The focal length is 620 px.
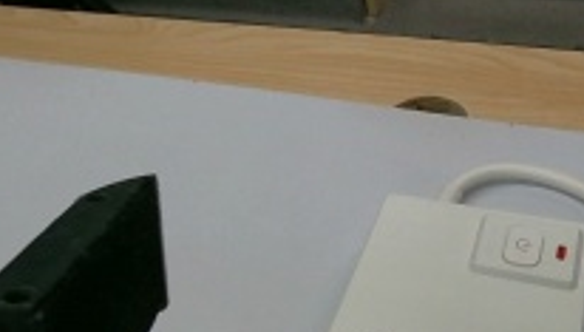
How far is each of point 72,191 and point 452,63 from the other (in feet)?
0.807

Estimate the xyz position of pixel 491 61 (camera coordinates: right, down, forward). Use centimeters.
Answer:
(13.1, -6.8, 39.3)

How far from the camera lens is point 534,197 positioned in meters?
0.278

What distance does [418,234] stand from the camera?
247 millimetres

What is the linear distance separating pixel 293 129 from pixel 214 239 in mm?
84

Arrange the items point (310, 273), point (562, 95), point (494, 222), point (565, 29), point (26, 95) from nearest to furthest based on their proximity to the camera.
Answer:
point (494, 222) < point (310, 273) < point (562, 95) < point (26, 95) < point (565, 29)

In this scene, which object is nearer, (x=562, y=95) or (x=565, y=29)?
(x=562, y=95)

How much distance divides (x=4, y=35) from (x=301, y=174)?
37.0 centimetres

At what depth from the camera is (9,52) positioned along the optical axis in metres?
0.535

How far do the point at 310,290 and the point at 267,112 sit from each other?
13.3 centimetres

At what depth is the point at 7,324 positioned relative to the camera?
0.213 ft

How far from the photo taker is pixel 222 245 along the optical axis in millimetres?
299

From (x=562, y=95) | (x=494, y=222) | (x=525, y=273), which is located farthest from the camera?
(x=562, y=95)

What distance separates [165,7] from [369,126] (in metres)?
1.543

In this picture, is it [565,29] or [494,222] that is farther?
[565,29]

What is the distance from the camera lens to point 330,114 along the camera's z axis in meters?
0.353

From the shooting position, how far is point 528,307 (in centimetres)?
21.2

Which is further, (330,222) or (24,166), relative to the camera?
(24,166)

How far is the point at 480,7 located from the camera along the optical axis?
1566 mm

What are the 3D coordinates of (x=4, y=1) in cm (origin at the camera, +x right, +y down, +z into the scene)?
(-62.5, -36.0, 139.5)

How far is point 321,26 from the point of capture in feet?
5.156

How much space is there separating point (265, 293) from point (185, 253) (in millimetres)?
49

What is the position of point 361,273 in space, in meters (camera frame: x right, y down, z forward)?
(0.028, 0.042, 0.240)
